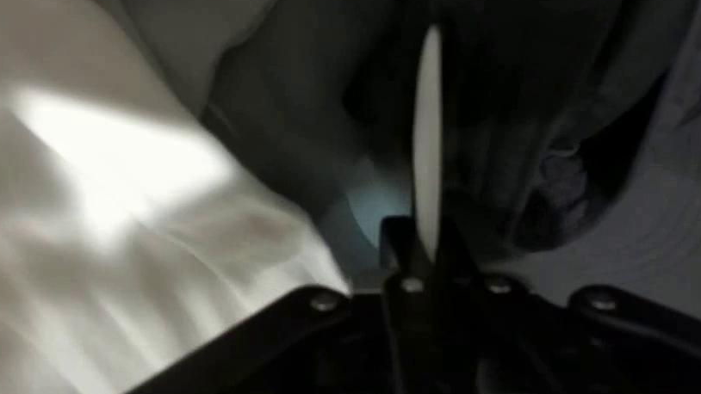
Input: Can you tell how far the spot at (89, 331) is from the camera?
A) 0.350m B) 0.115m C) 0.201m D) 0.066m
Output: C) 0.201m
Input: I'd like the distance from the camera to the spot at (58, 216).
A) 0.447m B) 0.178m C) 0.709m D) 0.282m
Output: B) 0.178m
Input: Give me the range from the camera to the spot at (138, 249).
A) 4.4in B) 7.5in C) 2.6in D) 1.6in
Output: B) 7.5in
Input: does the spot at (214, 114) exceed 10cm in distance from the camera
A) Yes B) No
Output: A) Yes
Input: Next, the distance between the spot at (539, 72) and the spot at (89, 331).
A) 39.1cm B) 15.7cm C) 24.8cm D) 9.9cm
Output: B) 15.7cm
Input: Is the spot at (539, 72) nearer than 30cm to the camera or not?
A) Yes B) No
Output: A) Yes
